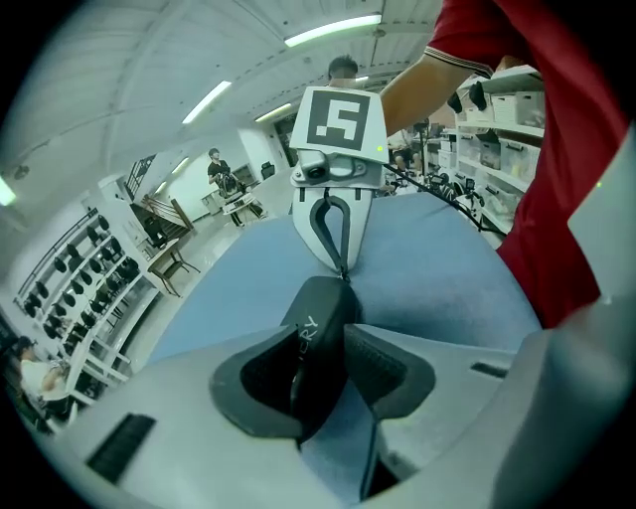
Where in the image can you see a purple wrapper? This image doesn't seem to have a purple wrapper in it.
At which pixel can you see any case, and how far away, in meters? (320, 333), 0.10 meters
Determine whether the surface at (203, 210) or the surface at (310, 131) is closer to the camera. the surface at (310, 131)
